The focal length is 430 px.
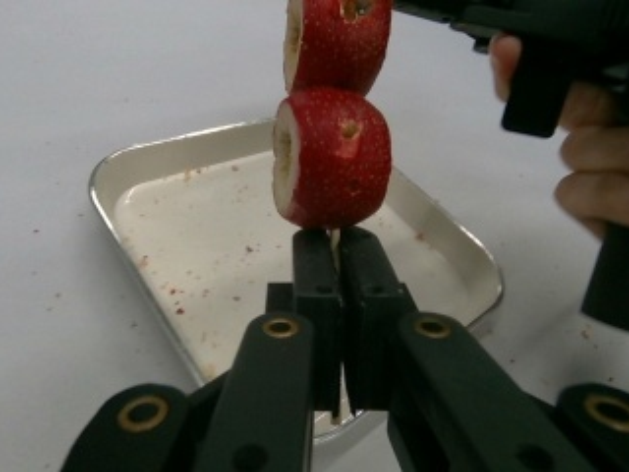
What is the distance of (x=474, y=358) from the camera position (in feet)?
0.207

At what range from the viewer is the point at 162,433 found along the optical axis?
0.052m

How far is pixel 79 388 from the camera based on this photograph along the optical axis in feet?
0.440

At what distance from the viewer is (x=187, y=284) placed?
169 mm

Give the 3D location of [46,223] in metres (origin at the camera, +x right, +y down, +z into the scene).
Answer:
(-0.114, -0.005, 0.173)

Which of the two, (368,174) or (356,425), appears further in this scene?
(356,425)

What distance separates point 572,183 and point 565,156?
0.012 metres

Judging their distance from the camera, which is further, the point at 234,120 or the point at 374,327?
the point at 234,120

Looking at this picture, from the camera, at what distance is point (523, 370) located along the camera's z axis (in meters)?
0.192

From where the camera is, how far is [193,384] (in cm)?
14.5

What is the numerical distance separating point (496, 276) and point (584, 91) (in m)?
0.087

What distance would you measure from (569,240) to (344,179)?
0.790ft

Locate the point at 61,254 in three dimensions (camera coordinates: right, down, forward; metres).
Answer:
(-0.102, 0.008, 0.165)

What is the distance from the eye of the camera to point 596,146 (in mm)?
139

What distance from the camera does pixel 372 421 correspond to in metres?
0.155

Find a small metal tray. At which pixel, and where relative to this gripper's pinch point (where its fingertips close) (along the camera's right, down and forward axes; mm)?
(140, 158), offset (-84, -44, 81)

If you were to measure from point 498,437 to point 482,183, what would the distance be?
265 mm

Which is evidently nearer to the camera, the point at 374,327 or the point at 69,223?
the point at 374,327
